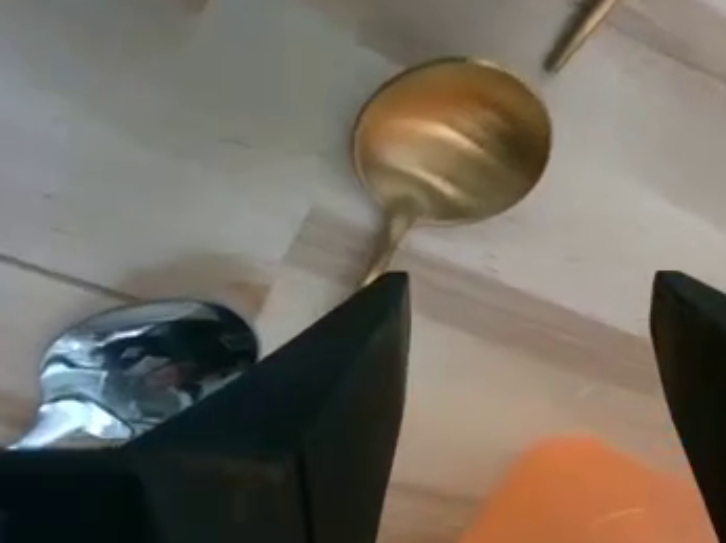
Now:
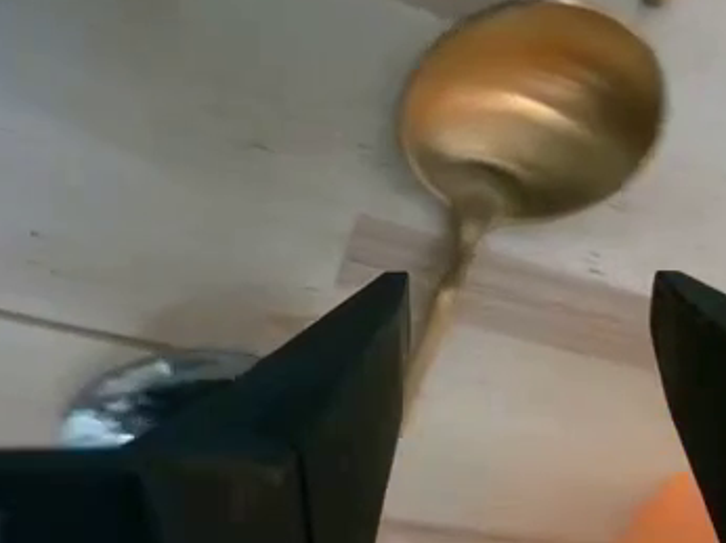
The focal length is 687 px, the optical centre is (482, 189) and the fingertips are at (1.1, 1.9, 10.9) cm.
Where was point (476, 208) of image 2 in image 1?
[404, 210]
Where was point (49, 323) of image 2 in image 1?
[42, 270]
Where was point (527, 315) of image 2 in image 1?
[435, 299]
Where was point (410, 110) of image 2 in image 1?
[362, 129]
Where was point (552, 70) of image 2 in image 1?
[472, 112]
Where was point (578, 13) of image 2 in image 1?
[494, 73]
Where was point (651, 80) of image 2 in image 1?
[544, 128]
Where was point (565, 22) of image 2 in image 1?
[484, 78]
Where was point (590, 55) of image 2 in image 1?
[501, 105]
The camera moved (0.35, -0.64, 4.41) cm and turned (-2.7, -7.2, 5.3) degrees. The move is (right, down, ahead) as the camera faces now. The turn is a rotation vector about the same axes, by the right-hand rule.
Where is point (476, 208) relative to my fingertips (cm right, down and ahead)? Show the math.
Match in image 1: (404, 210)
Lens distortion: small
Without the rotation = (404, 210) rotated by (2.7, 7.2, -5.3) degrees = (491, 181)
Parallax in y = 181 - 208 = -27 px
Pixels from centre = 181 - 189 = -8 px
Depth = (focal length · move down - pixels from centre · move ahead) / parallax = (687 · (-0.64) - (-8) · 4.41) / (-27) = (-439.68 - (-35.28)) / (-27) = -404.4 / (-27) = 15.0 cm
Right of the camera = (x - centre x) · depth / focal length = (476 - 482) · 15.0 / 687 = -0.1 cm
Down from the camera = (y - centre y) · depth / focal length = (208 - 189) · 15.0 / 687 = 0.4 cm
Offset = (right, down, depth) - fingertips = (-0.1, 0.4, 15.0) - (1.1, 1.9, 10.9) = (-1.2, -1.5, 4.1) cm
Between the fingers? no
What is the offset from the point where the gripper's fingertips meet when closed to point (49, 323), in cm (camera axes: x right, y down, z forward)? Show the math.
Match in image 1: (42, 270)
Lens distortion: small
Without the rotation = (42, 270) rotated by (2.7, 7.2, -5.3) degrees = (164, 267)
Parallax in x = 164 - 49 = 115 px
Pixels from centre = 164 - 482 = -318 px
Depth = (focal length · move right - pixels from centre · move ahead) / parallax = (687 · 0.35 - (-318) · 4.41) / 115 = (240.45 - (-1402.38)) / 115 = 1642.83 / 115 = 14.3 cm
Right of the camera = (x - centre x) · depth / focal length = (49 - 482) · 14.3 / 687 = -9.0 cm
Down from the camera = (y - centre y) · depth / focal length = (323 - 189) · 14.3 / 687 = 2.8 cm
Offset = (right, down, depth) - fingertips = (-9.0, 2.8, 14.3) - (1.1, 1.9, 10.9) = (-10.1, 0.9, 3.4) cm
Between the fingers? no
